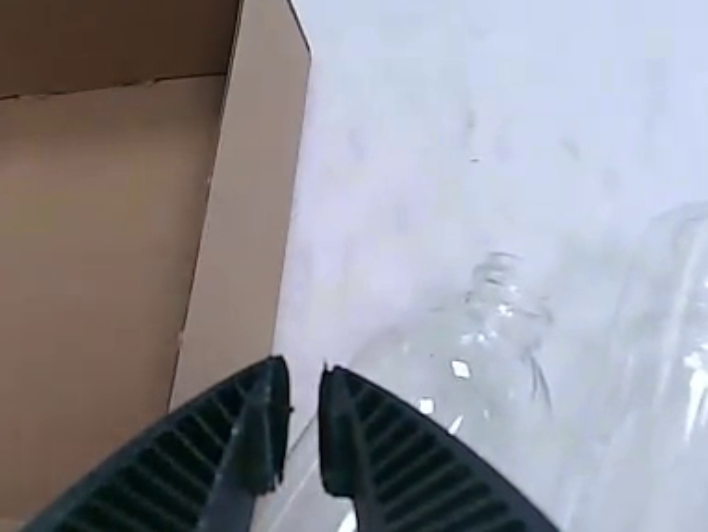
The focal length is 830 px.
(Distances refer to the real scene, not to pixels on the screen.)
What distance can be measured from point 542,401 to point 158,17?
16.1 centimetres

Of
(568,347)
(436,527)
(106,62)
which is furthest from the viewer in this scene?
(106,62)

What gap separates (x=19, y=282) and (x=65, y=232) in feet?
0.069

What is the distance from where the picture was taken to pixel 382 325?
21.7 centimetres

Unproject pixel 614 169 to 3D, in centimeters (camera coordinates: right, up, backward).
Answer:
(6.7, 2.5, -21.8)

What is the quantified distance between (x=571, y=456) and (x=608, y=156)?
0.263 ft

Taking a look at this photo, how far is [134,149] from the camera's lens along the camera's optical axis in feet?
0.904

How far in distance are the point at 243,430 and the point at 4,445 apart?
0.142 meters

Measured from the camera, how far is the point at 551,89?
9.31 inches

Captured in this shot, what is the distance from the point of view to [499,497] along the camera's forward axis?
4.07 inches

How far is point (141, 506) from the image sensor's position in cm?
10.1

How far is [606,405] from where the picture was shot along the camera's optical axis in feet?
0.630

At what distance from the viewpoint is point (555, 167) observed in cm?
22.3

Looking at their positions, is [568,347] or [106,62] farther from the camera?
[106,62]

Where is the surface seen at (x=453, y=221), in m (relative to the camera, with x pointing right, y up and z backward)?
(0.027, 0.012, -0.225)

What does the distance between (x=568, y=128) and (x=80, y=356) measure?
152mm

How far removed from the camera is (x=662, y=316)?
19.8cm

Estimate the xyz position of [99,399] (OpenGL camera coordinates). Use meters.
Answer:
(-0.071, -0.037, -0.233)

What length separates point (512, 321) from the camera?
0.683 ft

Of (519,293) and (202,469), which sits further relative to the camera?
(519,293)

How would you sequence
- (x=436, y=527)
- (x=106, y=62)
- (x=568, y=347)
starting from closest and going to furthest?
1. (x=436, y=527)
2. (x=568, y=347)
3. (x=106, y=62)

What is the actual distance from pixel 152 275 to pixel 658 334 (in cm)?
14.2

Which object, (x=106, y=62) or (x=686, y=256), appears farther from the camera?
(x=106, y=62)
